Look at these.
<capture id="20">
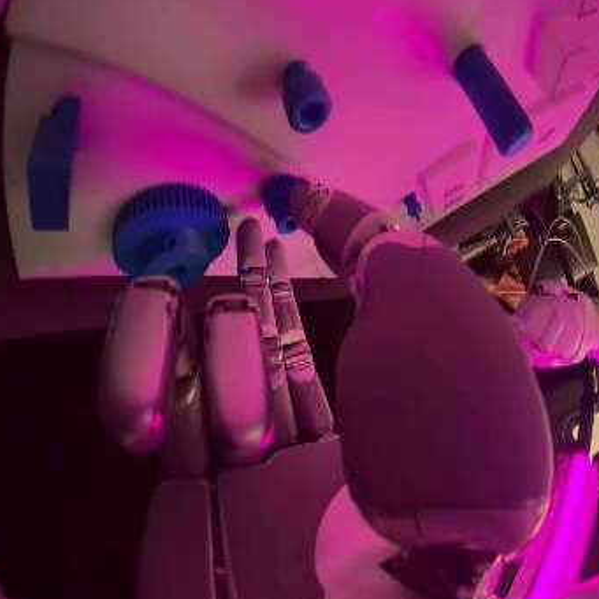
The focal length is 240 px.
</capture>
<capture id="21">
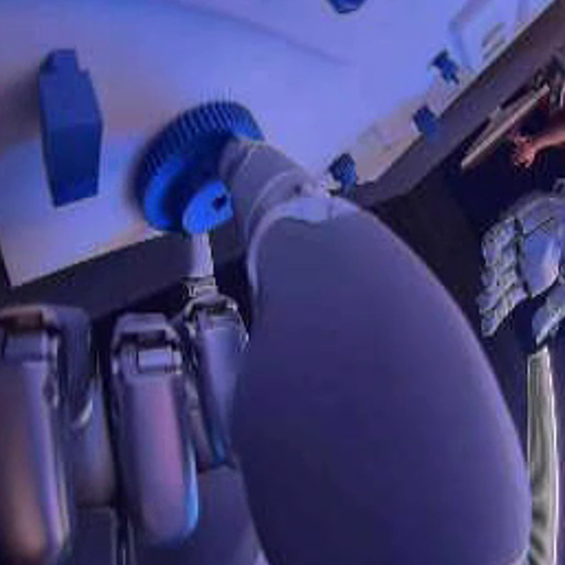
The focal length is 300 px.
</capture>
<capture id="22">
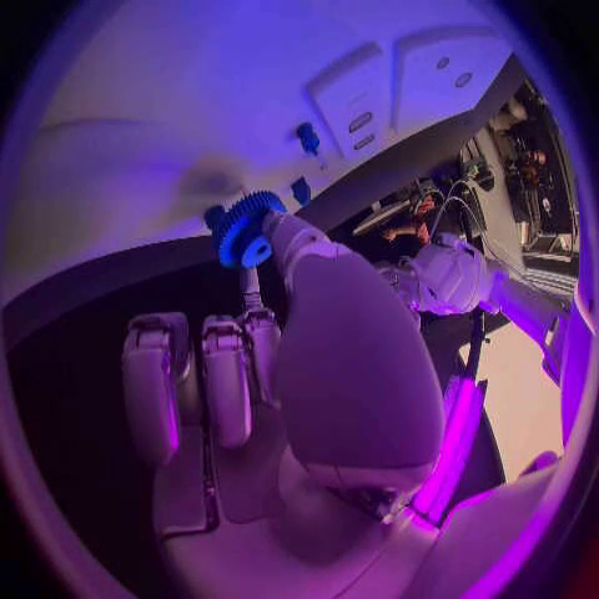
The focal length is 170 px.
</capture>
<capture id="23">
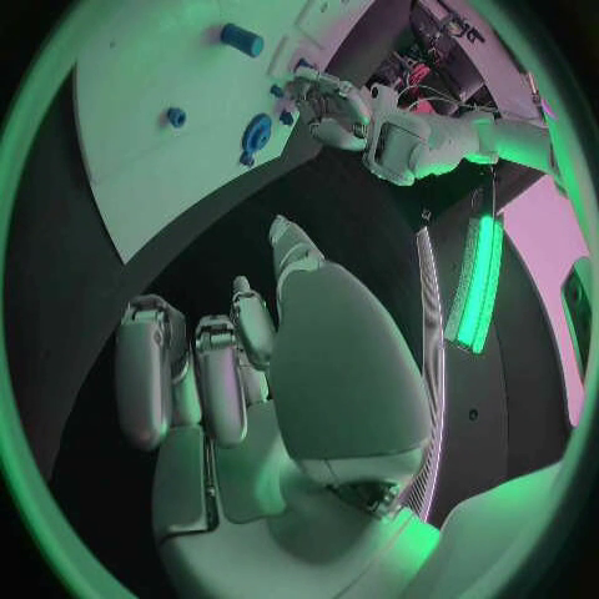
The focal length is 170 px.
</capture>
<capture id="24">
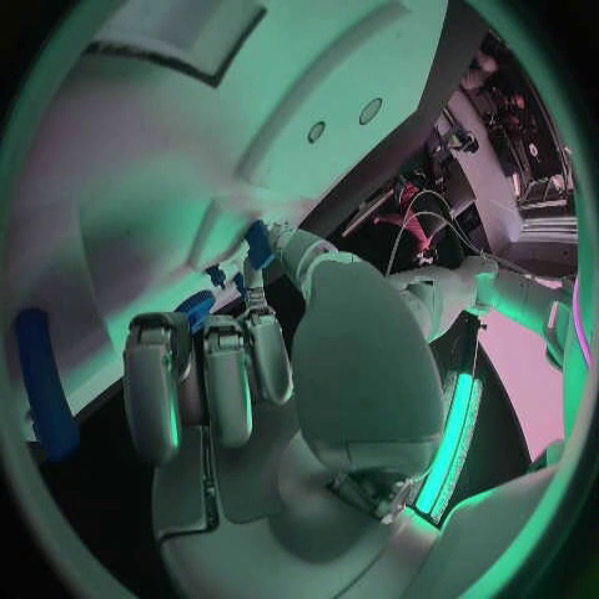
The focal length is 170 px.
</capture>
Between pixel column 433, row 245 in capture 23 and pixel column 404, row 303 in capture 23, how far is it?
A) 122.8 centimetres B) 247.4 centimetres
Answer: A
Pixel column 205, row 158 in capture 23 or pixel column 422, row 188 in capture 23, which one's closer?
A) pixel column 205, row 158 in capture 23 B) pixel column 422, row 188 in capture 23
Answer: A
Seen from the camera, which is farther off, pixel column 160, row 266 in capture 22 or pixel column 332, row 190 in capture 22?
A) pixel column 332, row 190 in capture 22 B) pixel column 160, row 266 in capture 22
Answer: A
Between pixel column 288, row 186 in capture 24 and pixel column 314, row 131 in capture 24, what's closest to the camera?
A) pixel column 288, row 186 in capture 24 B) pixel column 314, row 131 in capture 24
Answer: B
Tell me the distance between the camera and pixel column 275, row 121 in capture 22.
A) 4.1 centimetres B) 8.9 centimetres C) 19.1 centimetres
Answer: B
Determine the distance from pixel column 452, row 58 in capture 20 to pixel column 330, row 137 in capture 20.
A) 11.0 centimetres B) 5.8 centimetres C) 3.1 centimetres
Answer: B
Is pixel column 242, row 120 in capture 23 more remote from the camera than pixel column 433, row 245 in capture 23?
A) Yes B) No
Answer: B
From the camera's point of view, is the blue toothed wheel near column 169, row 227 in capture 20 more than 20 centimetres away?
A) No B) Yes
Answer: A
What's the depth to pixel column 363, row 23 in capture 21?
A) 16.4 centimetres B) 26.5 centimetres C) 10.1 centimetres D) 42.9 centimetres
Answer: C
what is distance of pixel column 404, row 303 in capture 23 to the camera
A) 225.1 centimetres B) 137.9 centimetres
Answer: B
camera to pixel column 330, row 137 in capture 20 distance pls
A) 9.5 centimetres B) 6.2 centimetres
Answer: A
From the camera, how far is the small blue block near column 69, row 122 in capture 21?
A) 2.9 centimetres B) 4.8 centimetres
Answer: B
